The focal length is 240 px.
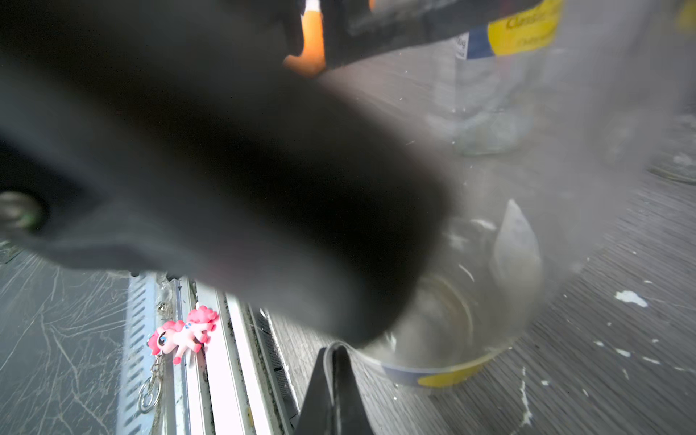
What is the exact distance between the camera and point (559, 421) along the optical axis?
11.5 cm

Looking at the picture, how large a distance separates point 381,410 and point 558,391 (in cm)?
8.9

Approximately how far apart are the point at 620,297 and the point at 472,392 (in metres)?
0.091

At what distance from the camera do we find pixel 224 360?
0.643 feet

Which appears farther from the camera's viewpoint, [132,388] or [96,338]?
[96,338]

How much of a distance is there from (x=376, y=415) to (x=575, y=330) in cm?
11.6

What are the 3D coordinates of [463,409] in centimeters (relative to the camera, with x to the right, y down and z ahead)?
(6.8, 9.4, 12.9)

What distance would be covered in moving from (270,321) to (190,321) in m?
0.079

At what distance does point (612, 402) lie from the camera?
0.112m

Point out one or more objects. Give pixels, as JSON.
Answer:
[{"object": "label", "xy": [444, 377]}]

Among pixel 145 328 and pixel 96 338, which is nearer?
pixel 145 328

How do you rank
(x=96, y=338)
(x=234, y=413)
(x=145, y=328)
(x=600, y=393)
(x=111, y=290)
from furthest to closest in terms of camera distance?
1. (x=111, y=290)
2. (x=96, y=338)
3. (x=145, y=328)
4. (x=234, y=413)
5. (x=600, y=393)

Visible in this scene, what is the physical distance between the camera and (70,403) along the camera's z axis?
0.767 feet

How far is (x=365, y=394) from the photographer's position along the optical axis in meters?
0.149

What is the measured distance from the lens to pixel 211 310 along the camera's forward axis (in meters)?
0.225

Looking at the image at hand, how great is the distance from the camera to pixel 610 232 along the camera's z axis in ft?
0.480

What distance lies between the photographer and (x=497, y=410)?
0.124 meters

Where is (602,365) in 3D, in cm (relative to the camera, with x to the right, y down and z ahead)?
(13.1, 6.6, 11.9)
